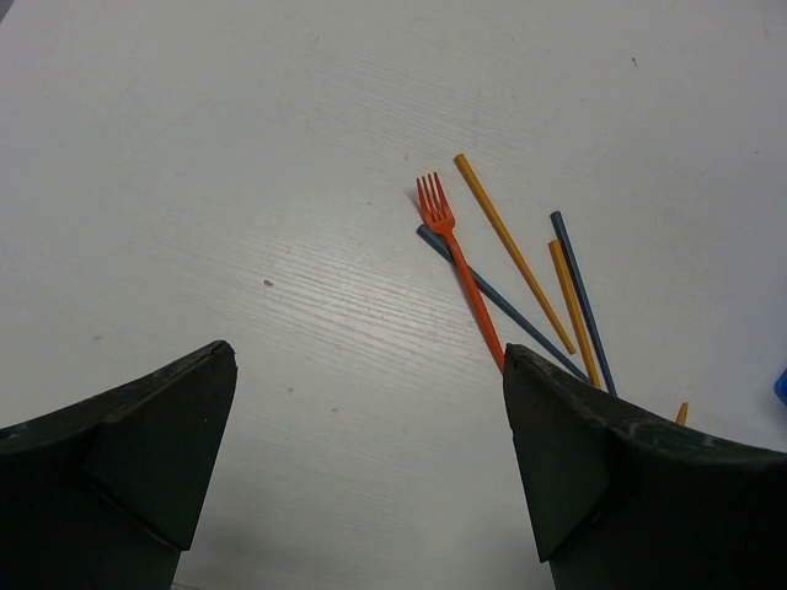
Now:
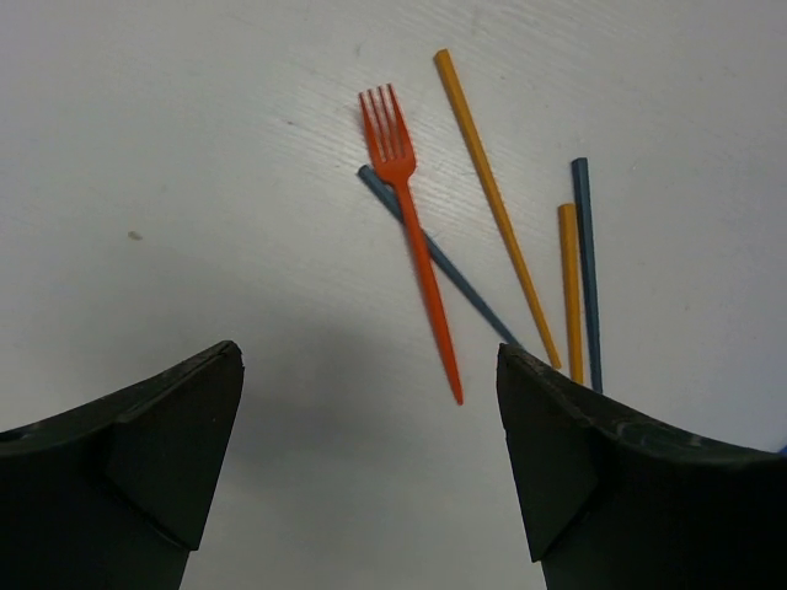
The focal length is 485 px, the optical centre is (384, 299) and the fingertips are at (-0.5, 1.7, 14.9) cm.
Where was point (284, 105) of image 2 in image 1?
[363, 193]
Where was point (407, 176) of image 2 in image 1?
[451, 228]
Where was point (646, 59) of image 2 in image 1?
[579, 153]
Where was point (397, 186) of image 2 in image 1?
[446, 235]
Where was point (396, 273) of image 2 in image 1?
[451, 296]
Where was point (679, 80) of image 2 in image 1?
[602, 164]
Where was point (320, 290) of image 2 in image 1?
[399, 312]
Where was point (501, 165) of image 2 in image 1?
[507, 220]
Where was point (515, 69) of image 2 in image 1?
[504, 163]
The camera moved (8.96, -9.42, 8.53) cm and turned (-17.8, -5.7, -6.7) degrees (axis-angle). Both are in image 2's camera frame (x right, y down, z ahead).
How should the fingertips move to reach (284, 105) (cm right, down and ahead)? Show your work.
In image 1: (363, 193)
Lens distortion: small
Without the rotation = (363, 193) rotated by (17.8, 5.7, 6.7) degrees = (436, 18)
Shift in x = 436 - 284 = 152 px
Pixels from centre = 436 - 384 = 52 px
Depth = (focal length * move right - pixels from centre * move ahead) / shift = (485 * 8.96 - 52 * 8.53) / 152 = (4345.6 - 443.56) / 152 = 3902.04 / 152 = 25.7 cm
Right of the camera = (x - centre x) * depth / focal length = (284 - 384) * 25.7 / 485 = -5.3 cm
Down from the camera = (y - centre y) * depth / focal length = (105 - 299) * 25.7 / 485 = -10.3 cm
Offset = (right, down, depth) - fingertips = (-5.3, -10.3, 25.7) - (-0.5, 1.7, 14.9) = (-4.8, -12.0, 10.8) cm
Between the fingers? no
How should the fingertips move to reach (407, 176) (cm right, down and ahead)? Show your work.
In image 1: (451, 228)
Lens distortion: small
Without the rotation = (451, 228) rotated by (17.8, 5.7, 6.7) degrees = (529, 71)
Shift in x = 529 - 407 = 122 px
Pixels from centre = 529 - 384 = 145 px
Depth = (focal length * move right - pixels from centre * move ahead) / shift = (485 * 8.96 - 145 * 8.53) / 122 = (4345.6 - 1236.85) / 122 = 3108.75 / 122 = 25.5 cm
Right of the camera = (x - centre x) * depth / focal length = (407 - 384) * 25.5 / 485 = 1.2 cm
Down from the camera = (y - centre y) * depth / focal length = (176 - 299) * 25.5 / 485 = -6.5 cm
Offset = (right, down, depth) - fingertips = (1.2, -6.5, 25.5) - (-0.5, 1.7, 14.9) = (1.7, -8.2, 10.6) cm
Between the fingers? no
